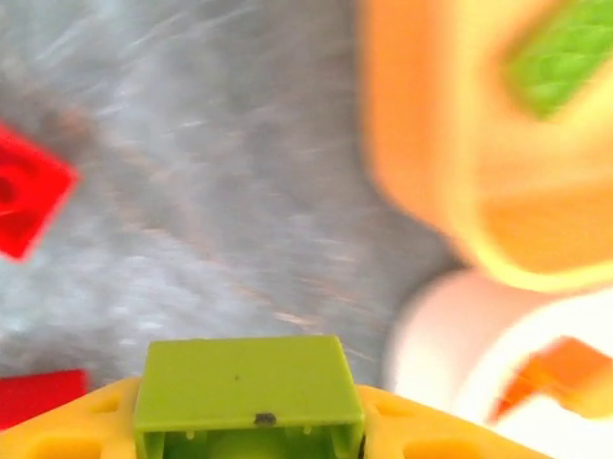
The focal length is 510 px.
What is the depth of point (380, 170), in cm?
19.4
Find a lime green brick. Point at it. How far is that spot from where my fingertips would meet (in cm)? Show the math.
Where the fingertips would meet: at (250, 413), depth ≈ 9.4 cm
Lime green brick: at (248, 424), depth ≈ 6.3 cm
Forward = object depth - fingertip depth = 6.3 - 9.4 = -3.1 cm
Right of the fingertips ≈ -0.1 cm
Down from the fingertips ≈ -1.0 cm
Distance = √(forward² + right² + down²) = √((-3.1)² + (-0.1)² + (-1.0)²) = 3.3 cm
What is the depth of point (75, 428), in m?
0.071
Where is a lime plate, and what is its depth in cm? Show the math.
Pixel: (573, 38)
Edge pixels: (551, 15), (601, 65)
Apparent span = √((601 - 551)² + (65 - 15)²) = 71 px
Physical span ≈ 3.1 cm
Depth = focal length · physical span / apparent span = 510 · 3.1 / 71 = 22.3 cm
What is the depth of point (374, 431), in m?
0.071
